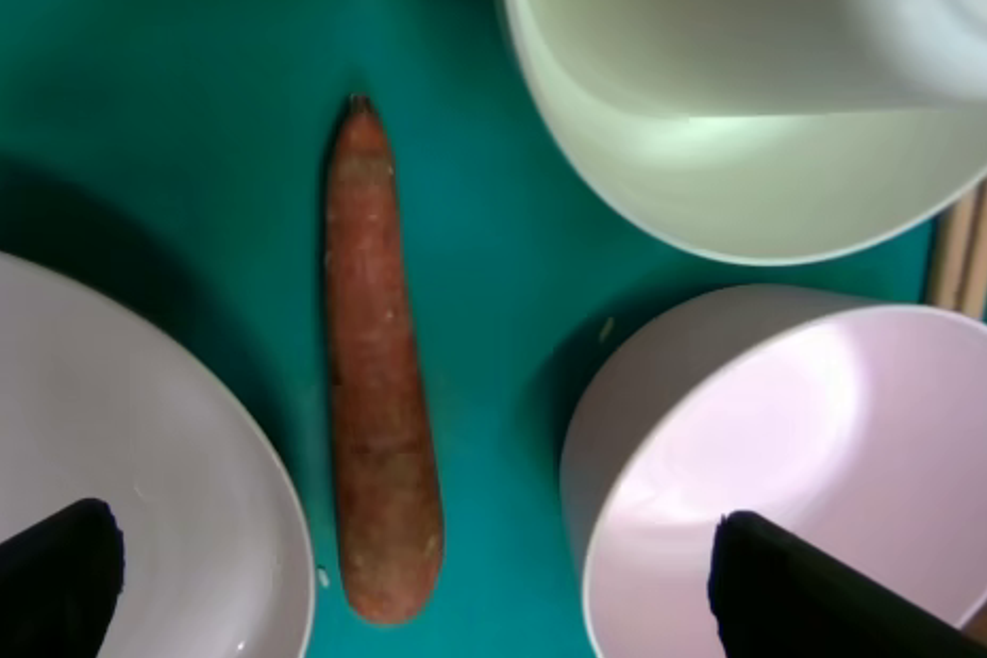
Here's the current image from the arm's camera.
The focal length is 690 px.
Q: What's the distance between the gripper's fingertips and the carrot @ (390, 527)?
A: 7.4 cm
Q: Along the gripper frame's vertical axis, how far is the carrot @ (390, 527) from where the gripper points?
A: 5.1 cm down
